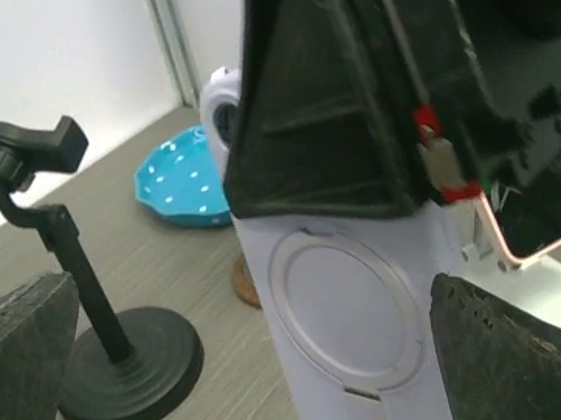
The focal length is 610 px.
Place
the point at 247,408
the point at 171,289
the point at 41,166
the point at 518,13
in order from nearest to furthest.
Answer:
the point at 518,13
the point at 41,166
the point at 247,408
the point at 171,289

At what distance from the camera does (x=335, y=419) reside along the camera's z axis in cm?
21.1

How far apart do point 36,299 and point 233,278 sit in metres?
0.386

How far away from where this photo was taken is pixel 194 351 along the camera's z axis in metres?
0.438

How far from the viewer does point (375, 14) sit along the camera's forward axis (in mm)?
109

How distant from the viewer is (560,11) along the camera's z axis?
3.98 inches

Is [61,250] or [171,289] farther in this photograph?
[171,289]

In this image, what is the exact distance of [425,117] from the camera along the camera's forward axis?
11.1 cm

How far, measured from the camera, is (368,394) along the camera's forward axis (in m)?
0.192

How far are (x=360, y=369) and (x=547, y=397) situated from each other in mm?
98

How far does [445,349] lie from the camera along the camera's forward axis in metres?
0.143

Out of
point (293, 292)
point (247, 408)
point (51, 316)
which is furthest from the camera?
point (247, 408)

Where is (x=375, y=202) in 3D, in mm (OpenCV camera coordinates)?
(21, -2, 136)

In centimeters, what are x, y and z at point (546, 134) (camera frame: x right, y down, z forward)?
(5.3, -1.5, 12.1)

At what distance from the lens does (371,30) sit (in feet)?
0.365

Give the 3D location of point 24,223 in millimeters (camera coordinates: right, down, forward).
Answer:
(-146, 8, 342)

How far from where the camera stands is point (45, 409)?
0.126m

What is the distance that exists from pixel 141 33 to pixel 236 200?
0.690 meters

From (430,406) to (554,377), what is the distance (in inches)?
3.52

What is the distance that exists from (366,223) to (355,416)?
7.8 centimetres

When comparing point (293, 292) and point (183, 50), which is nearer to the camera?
point (293, 292)

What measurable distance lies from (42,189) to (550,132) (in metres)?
0.685

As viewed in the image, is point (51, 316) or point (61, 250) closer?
point (51, 316)
